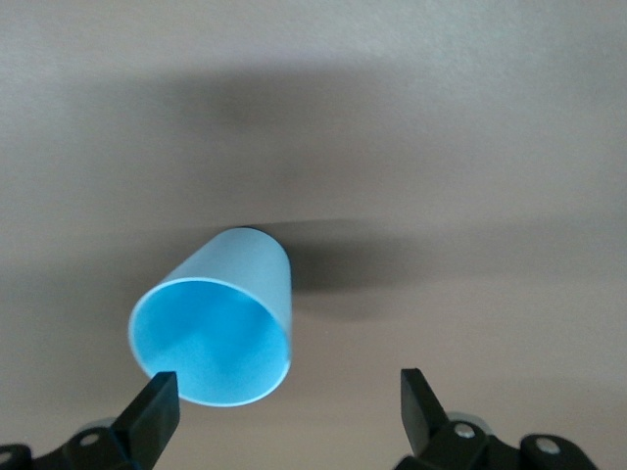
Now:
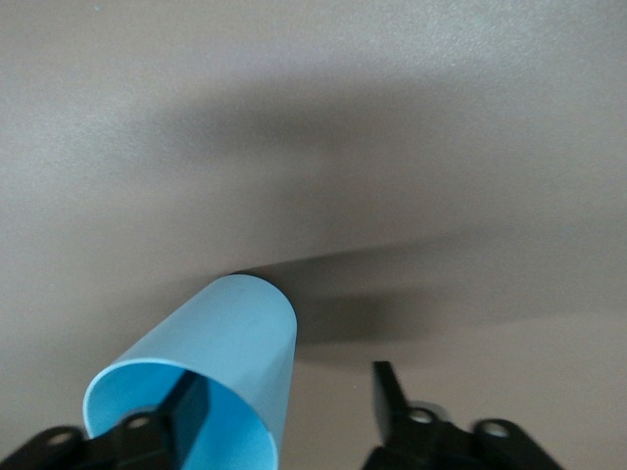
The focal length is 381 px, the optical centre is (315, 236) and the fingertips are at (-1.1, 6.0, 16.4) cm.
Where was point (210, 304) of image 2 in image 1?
[230, 246]
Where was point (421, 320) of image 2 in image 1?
[389, 281]
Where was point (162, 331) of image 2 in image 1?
[199, 261]
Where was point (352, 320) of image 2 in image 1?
[334, 275]
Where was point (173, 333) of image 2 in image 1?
[212, 263]
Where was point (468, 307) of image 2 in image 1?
[425, 273]
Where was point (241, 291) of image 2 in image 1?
[255, 239]
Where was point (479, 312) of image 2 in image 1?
[433, 277]
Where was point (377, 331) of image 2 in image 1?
[353, 287]
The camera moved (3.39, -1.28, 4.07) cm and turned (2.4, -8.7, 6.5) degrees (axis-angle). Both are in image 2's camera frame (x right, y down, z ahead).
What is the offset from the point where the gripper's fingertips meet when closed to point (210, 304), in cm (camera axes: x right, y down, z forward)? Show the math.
Match in image 1: (230, 246)
Lens distortion: small
With the camera's turn undone = (230, 246) rotated by (-2.4, 8.7, -6.5) degrees = (291, 268)
Shift in x = 291 - 210 = 81 px
Pixels from centre = 291 - 315 = -24 px
Depth = (focal length · move right - pixels from centre · move ahead) / shift = (381 · 3.39 - (-24) · 4.07) / 81 = (1291.59 - (-97.68)) / 81 = 1389.27 / 81 = 17.2 cm
Right of the camera = (x - centre x) · depth / focal length = (210 - 315) · 17.2 / 381 = -4.7 cm
Down from the camera = (y - centre y) · depth / focal length = (304 - 236) · 17.2 / 381 = 3.1 cm
From the fingertips = (right, down, depth) - fingertips = (-4.7, 3.1, 17.2) - (-1.1, 6.0, 16.4) = (-3.6, -2.9, 0.8) cm
Between the fingers? no
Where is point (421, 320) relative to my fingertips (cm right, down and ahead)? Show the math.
Match in image 1: (389, 281)
Lens distortion: small
With the camera's turn undone = (389, 281) rotated by (-2.4, 8.7, -6.5) degrees = (458, 287)
Shift in x = 458 - 421 = 37 px
Pixels from centre = 458 - 315 = 143 px
Depth = (focal length · move right - pixels from centre · move ahead) / shift = (381 · 3.39 - 143 · 4.07) / 37 = (1291.59 - 582.01) / 37 = 709.58 / 37 = 19.2 cm
Right of the camera = (x - centre x) · depth / focal length = (421 - 315) · 19.2 / 381 = 5.3 cm
Down from the camera = (y - centre y) · depth / focal length = (320 - 236) · 19.2 / 381 = 4.2 cm
From the fingertips = (right, down, depth) - fingertips = (5.3, 4.2, 19.2) - (-1.1, 6.0, 16.4) = (6.4, -1.8, 2.8) cm
Between the fingers? no
